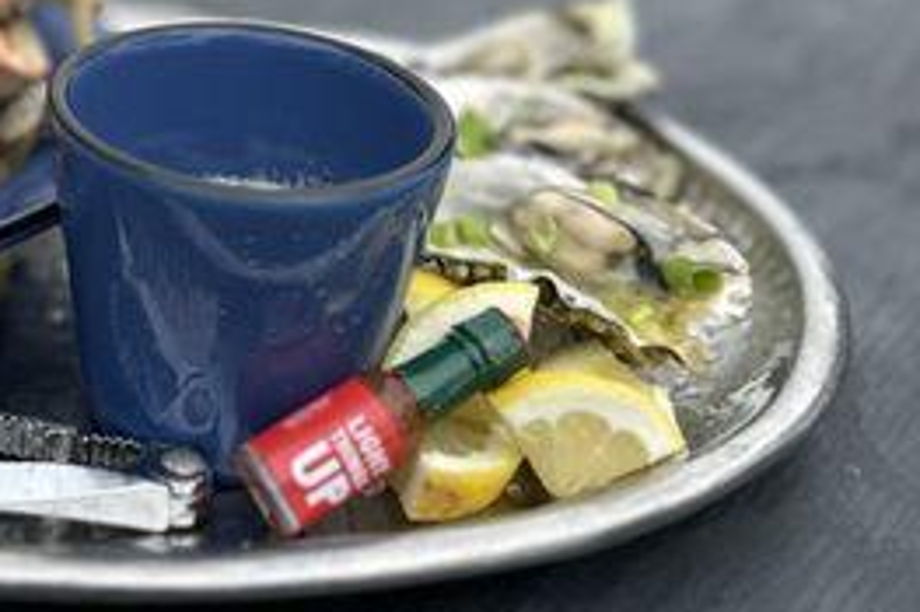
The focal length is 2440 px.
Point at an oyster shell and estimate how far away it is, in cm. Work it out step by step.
Location: (592, 253)
Edge pixels: (446, 197), (743, 312)
Size in pixels = √((743 − 446)² + (312 − 197)²) = 318 px
Physical size ≈ 6.7 cm
Depth = focal length × physical size / size in pixels = 2440 × 6.7 / 318 = 51.4 cm
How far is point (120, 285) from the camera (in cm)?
45.8
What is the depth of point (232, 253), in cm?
44.2
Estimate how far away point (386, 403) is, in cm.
44.8
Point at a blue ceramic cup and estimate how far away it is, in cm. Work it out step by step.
Location: (236, 222)
Edge pixels: (155, 438), (309, 33)
Size in pixels = √((309 − 155)² + (438 − 33)²) = 433 px
Physical size ≈ 8.1 cm
Depth = focal length × physical size / size in pixels = 2440 × 8.1 / 433 = 45.6 cm
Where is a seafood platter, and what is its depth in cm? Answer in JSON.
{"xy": [19, 239], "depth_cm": 48.8}
